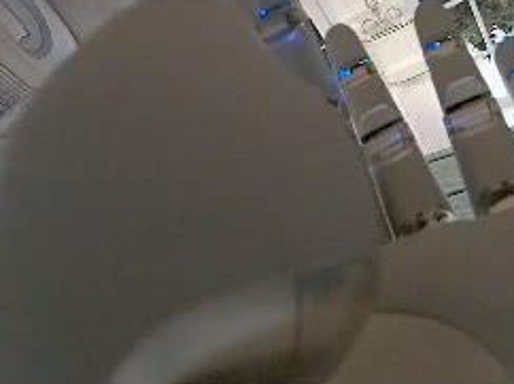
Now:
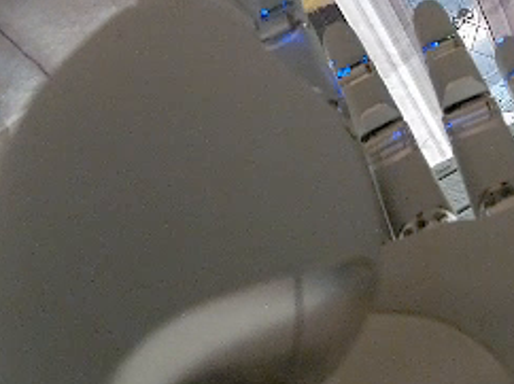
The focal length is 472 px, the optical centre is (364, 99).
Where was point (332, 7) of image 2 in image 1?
out of view
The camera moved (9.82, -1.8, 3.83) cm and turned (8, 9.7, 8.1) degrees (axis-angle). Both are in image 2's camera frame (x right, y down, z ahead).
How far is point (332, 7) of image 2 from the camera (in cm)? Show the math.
Match in image 1: out of view, so can't triangulate
Depth by eye ≈ 81.2 cm
